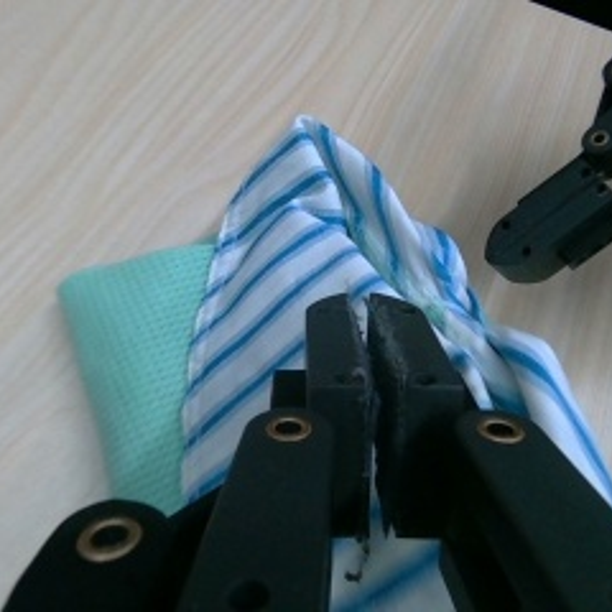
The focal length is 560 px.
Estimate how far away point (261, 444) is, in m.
0.07
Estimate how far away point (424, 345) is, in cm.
8.3
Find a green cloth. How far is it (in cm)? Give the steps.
Pixel: (133, 345)
Opposite edges: (111, 482), (135, 259)
Size in pixels = √((135 - 111)² + (482 - 259)²) = 224 px
True size ≈ 7.4 cm
Depth = focal length × true size / size in pixels = 560 × 7.4 / 224 = 18.5 cm
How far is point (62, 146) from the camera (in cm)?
22.6
